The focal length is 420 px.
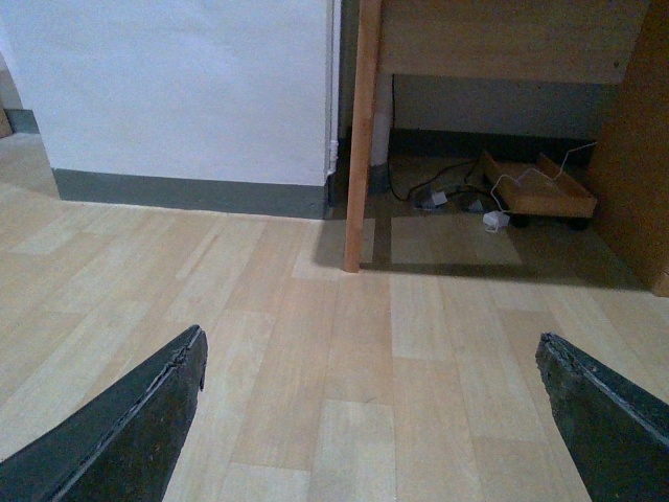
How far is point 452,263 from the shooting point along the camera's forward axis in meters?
1.100

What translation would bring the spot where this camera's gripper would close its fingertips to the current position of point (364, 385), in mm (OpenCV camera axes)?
(45, 208, 644)

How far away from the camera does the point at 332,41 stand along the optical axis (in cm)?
97.0

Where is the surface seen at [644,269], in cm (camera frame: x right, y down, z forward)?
(77.5, 3.1, 103.2)

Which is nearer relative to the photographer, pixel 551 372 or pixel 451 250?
pixel 551 372

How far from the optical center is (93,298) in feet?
3.025

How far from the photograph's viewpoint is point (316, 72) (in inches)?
38.76

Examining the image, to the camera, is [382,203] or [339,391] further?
[382,203]

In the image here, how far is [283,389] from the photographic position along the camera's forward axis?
734 mm

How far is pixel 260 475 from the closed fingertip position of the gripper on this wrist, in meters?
0.590

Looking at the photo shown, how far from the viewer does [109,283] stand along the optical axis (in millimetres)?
966

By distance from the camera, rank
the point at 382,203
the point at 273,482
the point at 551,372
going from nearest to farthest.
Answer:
the point at 551,372, the point at 273,482, the point at 382,203

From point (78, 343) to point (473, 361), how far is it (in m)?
0.768

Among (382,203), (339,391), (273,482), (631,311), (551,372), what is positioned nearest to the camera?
(551,372)

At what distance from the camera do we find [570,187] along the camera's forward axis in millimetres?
1327

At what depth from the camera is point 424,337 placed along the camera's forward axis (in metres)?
0.858

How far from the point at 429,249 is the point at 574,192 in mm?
549

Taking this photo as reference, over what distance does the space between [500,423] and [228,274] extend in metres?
0.666

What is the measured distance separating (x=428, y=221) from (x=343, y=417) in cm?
76.9

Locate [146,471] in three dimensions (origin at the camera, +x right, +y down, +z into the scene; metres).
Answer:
(-0.034, 0.039, 0.076)

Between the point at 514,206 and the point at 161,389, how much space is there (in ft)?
4.409

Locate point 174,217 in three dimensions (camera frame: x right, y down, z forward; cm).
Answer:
(-48.0, -12.0, 124.9)

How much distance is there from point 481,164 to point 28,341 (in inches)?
57.89

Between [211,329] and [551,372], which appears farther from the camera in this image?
[211,329]

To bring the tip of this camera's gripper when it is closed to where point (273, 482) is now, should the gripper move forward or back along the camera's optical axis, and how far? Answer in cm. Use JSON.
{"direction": "forward", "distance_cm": 48.9}

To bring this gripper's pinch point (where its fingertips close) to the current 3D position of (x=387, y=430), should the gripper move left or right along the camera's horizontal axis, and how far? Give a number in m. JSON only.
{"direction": "right", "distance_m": 0.076}

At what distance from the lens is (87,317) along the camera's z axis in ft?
2.858
